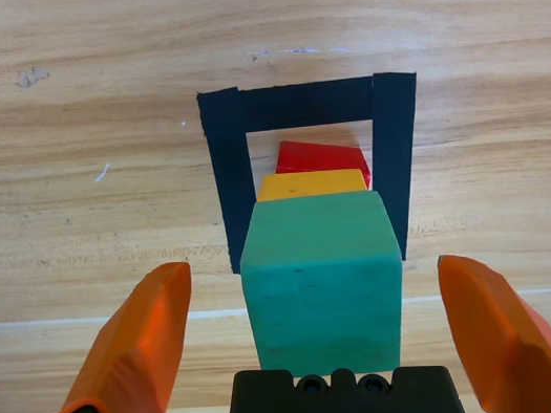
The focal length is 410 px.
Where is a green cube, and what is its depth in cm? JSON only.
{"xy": [322, 264], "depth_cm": 10.8}
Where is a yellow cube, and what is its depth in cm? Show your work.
Pixel: (280, 186)
Edge pixels: (260, 188), (363, 177)
Size in pixels = sqrt((363 - 260)^2 + (188 - 177)^2) = 104 px
Actual size ≈ 4.1 cm
Depth = focal length * actual size / size in pixels = 410 * 4.1 / 104 = 16.2 cm
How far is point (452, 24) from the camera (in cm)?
17.7
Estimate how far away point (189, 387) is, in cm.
30.0
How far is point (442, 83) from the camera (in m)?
0.19
